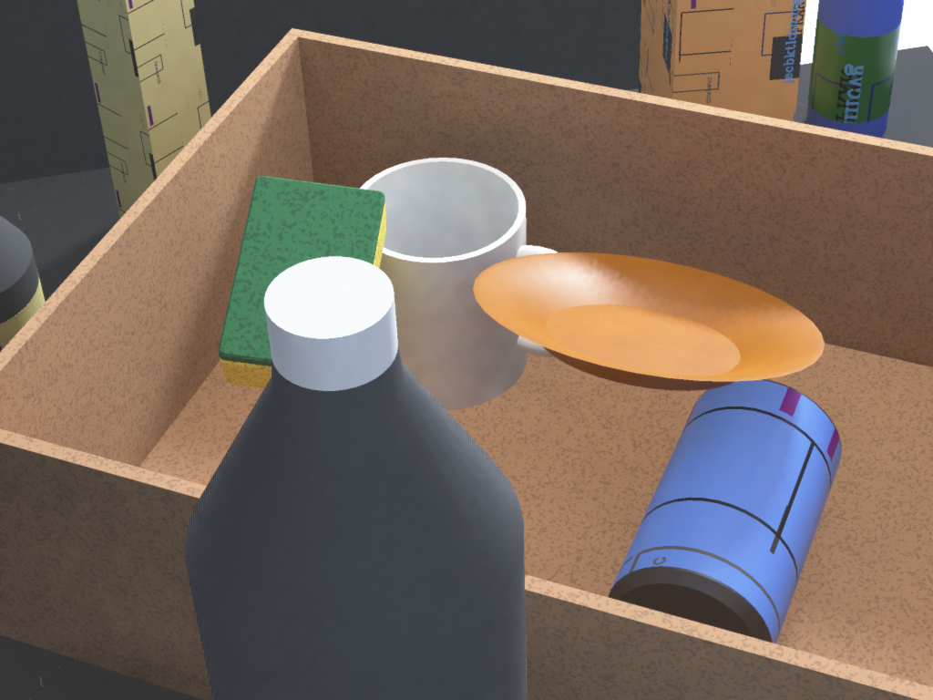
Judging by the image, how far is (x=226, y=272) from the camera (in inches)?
33.78

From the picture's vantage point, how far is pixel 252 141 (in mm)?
853

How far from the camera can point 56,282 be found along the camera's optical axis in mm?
929

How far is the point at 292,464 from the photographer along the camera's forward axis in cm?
42.6

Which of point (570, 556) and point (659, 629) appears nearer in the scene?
point (659, 629)

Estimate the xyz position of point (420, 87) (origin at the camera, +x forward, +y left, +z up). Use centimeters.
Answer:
(86.4, 2.2, 12.6)

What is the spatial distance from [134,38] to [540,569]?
0.324 metres

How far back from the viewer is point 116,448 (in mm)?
795

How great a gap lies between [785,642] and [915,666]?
51 millimetres

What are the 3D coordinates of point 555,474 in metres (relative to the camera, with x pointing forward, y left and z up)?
(0.806, -0.040, -0.056)

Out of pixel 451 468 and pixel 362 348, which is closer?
pixel 362 348

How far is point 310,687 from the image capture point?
0.442 m

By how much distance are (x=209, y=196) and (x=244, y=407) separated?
10.1cm

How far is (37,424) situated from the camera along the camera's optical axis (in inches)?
28.67

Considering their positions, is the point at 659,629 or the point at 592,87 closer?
the point at 659,629

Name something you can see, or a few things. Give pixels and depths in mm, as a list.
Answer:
- plate (648, 320): 774 mm

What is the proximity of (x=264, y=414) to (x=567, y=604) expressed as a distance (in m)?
0.196

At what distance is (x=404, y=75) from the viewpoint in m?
0.863
